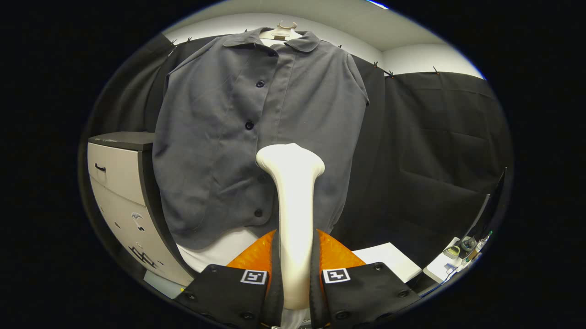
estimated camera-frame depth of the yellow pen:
no yellow pen in view
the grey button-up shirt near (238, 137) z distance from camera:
0.24 meters
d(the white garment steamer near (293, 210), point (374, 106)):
1.23 meters
